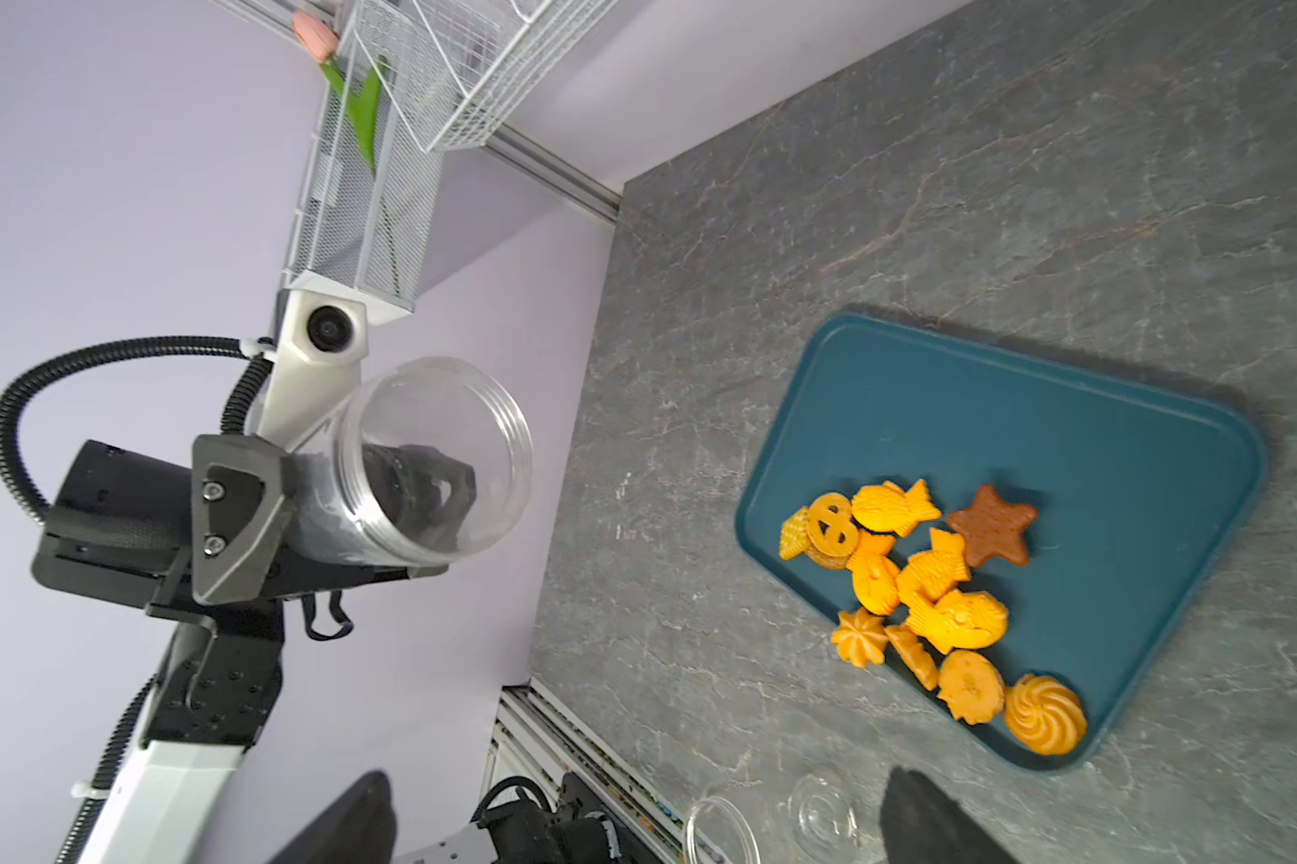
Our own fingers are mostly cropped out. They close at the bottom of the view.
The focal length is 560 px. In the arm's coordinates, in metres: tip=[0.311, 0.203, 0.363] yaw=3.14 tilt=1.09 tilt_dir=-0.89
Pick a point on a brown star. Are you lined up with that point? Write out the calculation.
Brown star: at (993, 525)
Going straight down, the gripper lands at: (1140, 721)
Gap right in the picture ~ -0.048 m
Gap up in the picture ~ 0.109 m
Picture right, in the arm's axes = (cos(yaw), sin(yaw)) = (cos(3.14), sin(3.14)) = (-1.000, 0.002)
Picture up, in the arm's axes = (-sin(yaw), cos(yaw)) = (-0.002, -1.000)
Move = gap right * picture right + gap up * picture up = -0.048 * (-1.000, 0.002) + 0.109 * (-0.002, -1.000) = (0.048, -0.109) m
Target = tip + move = (0.311, 0.203) + (0.048, -0.109) = (0.359, 0.094) m
Distance to move = sqrt(0.048**2 + (-0.109)**2) = 0.119 m
Lined up (within 0.02 m)? 0.119 >= 0.02, so no
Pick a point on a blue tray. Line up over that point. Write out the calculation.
Blue tray: at (1138, 465)
Going straight down, the gripper lands at: (1140, 721)
Gap right in the picture ~ 0.026 m
Gap up in the picture ~ 0.131 m
Picture right, in the arm's axes = (cos(yaw), sin(yaw)) = (cos(3.14), sin(3.14)) = (-1.000, 0.002)
Picture up, in the arm's axes = (-sin(yaw), cos(yaw)) = (-0.002, -1.000)
Move = gap right * picture right + gap up * picture up = 0.026 * (-1.000, 0.002) + 0.131 * (-0.002, -1.000) = (-0.026, -0.131) m
Target = tip + move = (0.311, 0.203) + (-0.026, -0.131) = (0.285, 0.072) m
Distance to move = sqrt((-0.026)**2 + (-0.131)**2) = 0.134 m
Lined up before moving (within 0.02 m)? 0.134 >= 0.02, so no
